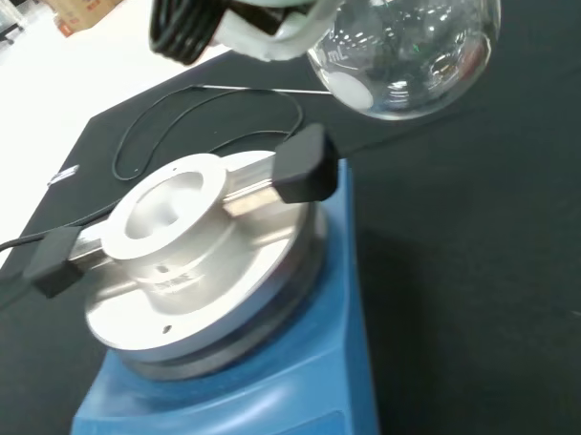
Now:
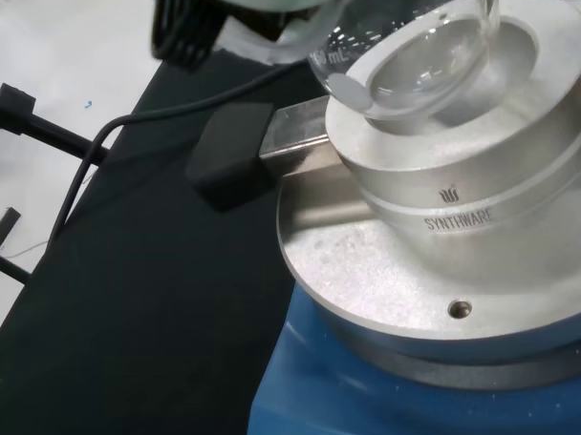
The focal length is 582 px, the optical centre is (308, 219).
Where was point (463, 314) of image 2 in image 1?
[168, 331]
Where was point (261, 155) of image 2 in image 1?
[69, 259]
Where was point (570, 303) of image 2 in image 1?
[215, 316]
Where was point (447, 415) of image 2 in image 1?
[180, 396]
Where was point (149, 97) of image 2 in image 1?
[32, 221]
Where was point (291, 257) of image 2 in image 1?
[91, 318]
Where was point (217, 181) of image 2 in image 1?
[42, 278]
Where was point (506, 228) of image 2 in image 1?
[198, 283]
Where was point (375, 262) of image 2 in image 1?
[134, 313]
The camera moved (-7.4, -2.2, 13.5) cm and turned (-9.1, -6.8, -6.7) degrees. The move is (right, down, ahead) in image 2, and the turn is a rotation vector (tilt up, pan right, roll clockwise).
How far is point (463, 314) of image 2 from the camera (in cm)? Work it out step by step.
Match in image 1: (168, 331)
Lens distortion: small
With the camera's turn undone = (168, 331) rotated by (9.1, 6.8, 6.7) degrees = (235, 224)
Shift in x = 235 − 463 = -228 px
Pixels from centre = 235 − 308 = -73 px
Depth = (focal length × move right − pixels from centre × move ahead) / shift = (582 × (-7.4) − (-73) × 13.5) / (-228) = (-4306.8 − (-985.5)) / (-228) = -3321.3 / (-228) = 14.6 cm
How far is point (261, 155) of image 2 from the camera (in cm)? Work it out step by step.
Match in image 1: (69, 259)
Lens distortion: small
With the camera's turn undone = (69, 259) rotated by (9.1, 6.8, 6.7) degrees = (148, 143)
Shift in x = 148 − 261 = -113 px
Pixels from centre = 148 − 308 = -160 px
Depth = (focal length × move right − pixels from centre × move ahead) / shift = (582 × (-7.4) − (-160) × 13.5) / (-113) = (-4306.8 − (-2160)) / (-113) = -2146.8 / (-113) = 19.0 cm
